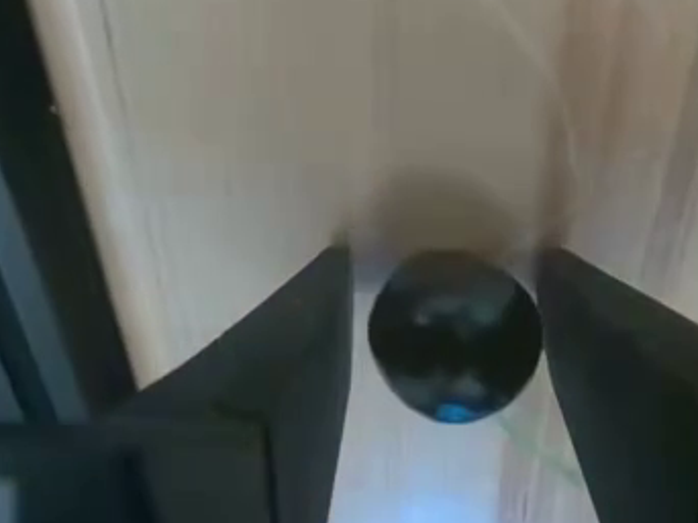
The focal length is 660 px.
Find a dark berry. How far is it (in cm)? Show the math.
Location: (454, 338)
Edge pixels: (384, 287), (524, 387)
Span in the image = sqrt((524 - 384)^2 + (387 - 287)^2) = 172 px
Actual span: about 2.4 cm
Distance = focal length * actual span / span in the image = 660 * 2.4 / 172 = 9.2 cm
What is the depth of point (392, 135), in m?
0.094
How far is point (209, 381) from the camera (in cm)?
6.2
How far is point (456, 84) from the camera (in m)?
0.090
